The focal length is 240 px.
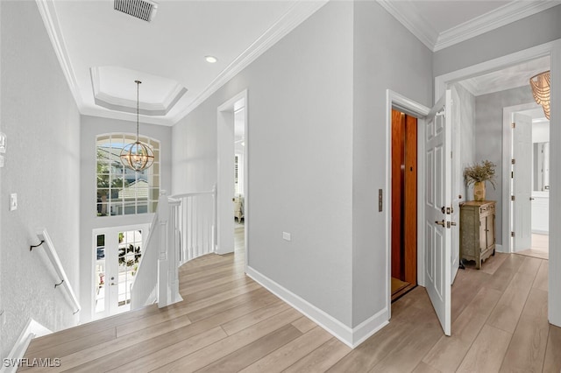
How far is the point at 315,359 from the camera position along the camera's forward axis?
1730 millimetres

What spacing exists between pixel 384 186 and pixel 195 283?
238cm

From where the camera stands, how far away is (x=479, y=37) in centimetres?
253

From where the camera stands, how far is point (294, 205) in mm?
2457

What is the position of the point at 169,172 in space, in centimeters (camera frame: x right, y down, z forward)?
(-308, -38, 680)

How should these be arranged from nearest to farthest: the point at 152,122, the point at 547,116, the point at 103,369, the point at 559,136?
the point at 103,369
the point at 559,136
the point at 547,116
the point at 152,122

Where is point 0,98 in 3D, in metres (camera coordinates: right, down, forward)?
(-1.71, -0.54, 1.49)

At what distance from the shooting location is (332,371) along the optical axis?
1622 mm

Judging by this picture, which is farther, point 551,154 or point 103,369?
point 551,154

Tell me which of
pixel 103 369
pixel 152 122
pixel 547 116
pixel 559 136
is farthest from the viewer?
pixel 152 122

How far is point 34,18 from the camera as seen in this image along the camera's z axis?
2.06 metres

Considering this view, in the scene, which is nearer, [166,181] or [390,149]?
[390,149]

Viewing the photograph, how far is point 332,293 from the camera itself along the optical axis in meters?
2.06

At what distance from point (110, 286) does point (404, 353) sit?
6684mm

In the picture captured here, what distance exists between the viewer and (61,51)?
2.96 metres

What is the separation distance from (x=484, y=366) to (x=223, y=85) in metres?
4.24

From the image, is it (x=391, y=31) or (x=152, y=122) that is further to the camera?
(x=152, y=122)

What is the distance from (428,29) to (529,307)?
117 inches

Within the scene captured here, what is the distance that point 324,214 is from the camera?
7.01ft

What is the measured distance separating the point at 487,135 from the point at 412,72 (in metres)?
2.94

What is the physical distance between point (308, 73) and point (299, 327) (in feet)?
7.45

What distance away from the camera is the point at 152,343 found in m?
1.86

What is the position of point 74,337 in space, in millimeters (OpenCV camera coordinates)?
(-1600, 1172, 1896)
